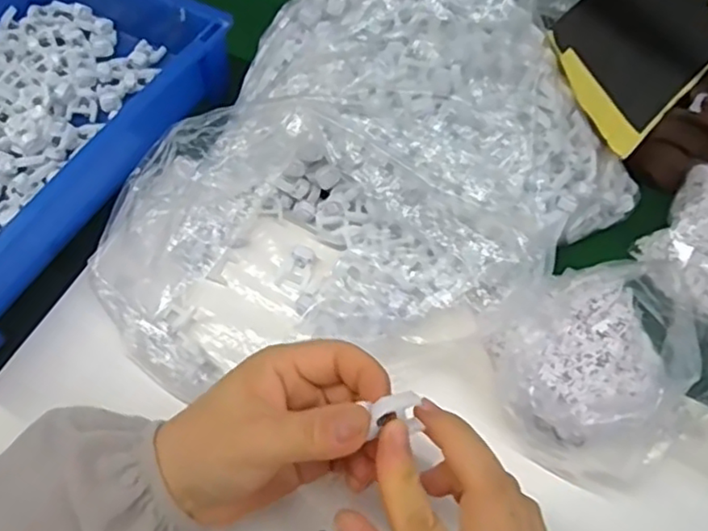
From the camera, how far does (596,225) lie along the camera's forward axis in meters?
0.439

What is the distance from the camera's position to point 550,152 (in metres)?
0.395

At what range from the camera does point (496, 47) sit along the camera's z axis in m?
0.407

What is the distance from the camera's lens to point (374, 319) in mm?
382

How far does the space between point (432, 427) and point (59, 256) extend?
281 millimetres

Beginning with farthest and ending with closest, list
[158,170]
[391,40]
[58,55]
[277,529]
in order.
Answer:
[58,55] > [391,40] > [158,170] > [277,529]

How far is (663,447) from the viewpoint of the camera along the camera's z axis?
0.355 m

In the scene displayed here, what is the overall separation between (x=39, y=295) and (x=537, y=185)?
325mm

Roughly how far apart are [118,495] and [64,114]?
0.979 feet

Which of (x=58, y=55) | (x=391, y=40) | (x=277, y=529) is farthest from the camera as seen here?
(x=58, y=55)

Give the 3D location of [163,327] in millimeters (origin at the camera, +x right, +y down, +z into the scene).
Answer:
(-119, 39, 387)

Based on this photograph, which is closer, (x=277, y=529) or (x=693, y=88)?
(x=277, y=529)

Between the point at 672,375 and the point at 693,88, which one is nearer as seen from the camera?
the point at 672,375

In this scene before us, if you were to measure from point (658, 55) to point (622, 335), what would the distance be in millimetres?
207

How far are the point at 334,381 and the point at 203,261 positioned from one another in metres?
0.151

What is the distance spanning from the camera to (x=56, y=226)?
1.315 ft

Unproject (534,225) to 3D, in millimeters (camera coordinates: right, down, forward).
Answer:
(109, -25, 390)

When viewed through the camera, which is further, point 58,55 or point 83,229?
point 58,55

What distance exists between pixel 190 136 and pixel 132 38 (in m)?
0.191

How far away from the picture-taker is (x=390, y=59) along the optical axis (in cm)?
42.6

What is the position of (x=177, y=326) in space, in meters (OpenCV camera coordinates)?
(-0.112, 0.039, 0.391)

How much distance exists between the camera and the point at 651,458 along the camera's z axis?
35.4 centimetres

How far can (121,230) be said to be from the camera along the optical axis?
379mm
